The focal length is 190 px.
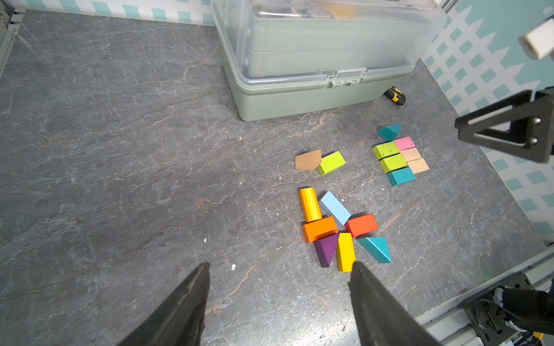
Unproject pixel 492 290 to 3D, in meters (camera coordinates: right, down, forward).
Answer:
(0.418, 0.227, 0.379)

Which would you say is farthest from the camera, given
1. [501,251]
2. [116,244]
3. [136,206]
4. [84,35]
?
[501,251]

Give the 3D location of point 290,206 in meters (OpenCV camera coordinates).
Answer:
(0.022, 0.068, 0.364)

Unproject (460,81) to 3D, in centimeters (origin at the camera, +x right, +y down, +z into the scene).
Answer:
(63.3, -28.3, 67.4)

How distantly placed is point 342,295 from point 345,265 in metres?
0.045

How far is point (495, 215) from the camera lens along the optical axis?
0.485 metres

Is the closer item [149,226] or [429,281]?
[149,226]

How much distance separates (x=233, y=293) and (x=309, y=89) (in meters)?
0.351

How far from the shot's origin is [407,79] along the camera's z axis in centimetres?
64.1

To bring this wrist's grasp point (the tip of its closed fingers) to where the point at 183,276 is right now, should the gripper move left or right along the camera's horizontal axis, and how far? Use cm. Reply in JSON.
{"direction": "left", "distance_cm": 14.1}

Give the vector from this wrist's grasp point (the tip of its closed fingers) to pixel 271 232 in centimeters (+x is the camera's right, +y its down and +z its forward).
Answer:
(-1.4, 5.5, 24.2)

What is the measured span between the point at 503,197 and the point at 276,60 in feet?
2.241

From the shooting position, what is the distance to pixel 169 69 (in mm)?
428

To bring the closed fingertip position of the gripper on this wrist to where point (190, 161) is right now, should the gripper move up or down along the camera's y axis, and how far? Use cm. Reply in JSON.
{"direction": "up", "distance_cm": 6.2}

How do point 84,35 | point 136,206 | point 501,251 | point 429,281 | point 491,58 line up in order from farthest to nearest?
point 491,58 → point 501,251 → point 84,35 → point 429,281 → point 136,206

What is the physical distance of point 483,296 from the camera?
368 mm

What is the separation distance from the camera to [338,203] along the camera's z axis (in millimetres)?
374

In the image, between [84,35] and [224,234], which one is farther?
[84,35]

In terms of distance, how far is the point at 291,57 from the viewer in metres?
0.316

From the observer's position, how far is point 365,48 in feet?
1.180

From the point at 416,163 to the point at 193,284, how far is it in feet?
1.778

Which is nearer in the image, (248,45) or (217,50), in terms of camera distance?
(248,45)

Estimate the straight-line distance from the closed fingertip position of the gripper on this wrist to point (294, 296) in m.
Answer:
0.254

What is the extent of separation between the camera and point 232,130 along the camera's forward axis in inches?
15.81

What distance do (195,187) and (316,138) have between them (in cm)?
27.3

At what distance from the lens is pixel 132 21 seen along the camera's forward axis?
1.500ft

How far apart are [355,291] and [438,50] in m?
0.971
